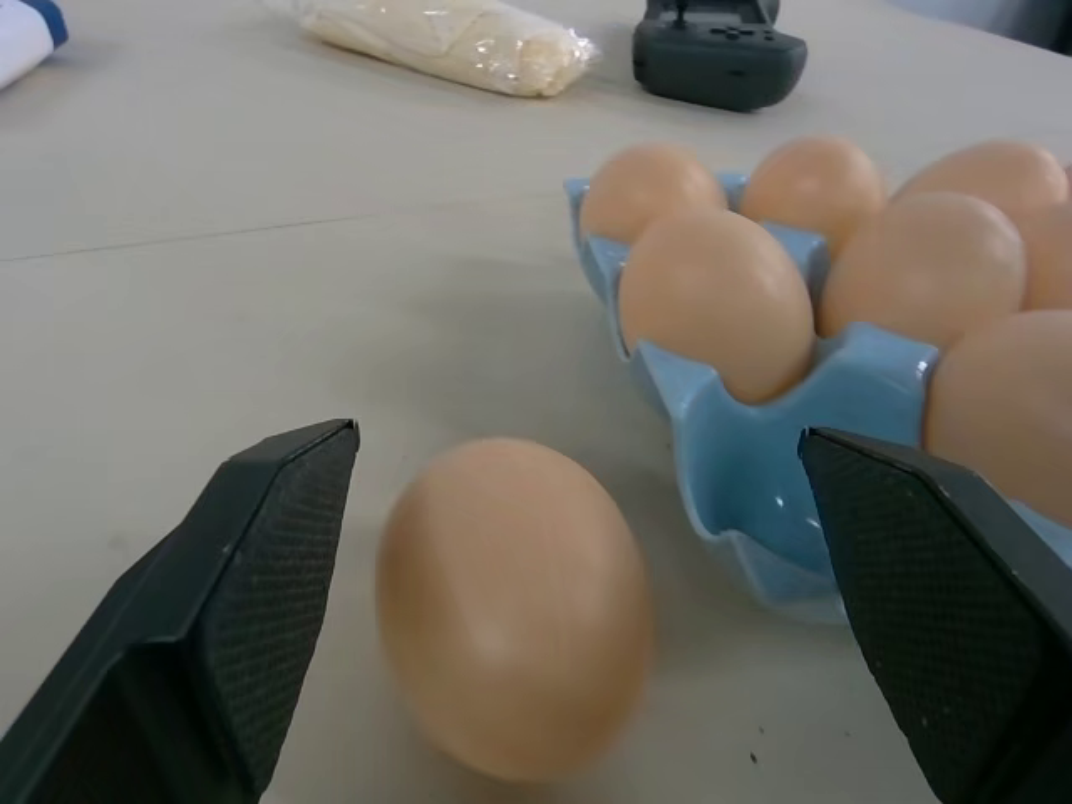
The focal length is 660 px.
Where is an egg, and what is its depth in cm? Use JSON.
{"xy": [515, 615], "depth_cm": 8.7}
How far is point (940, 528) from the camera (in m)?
0.068
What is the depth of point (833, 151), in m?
0.166
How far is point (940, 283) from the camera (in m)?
0.136
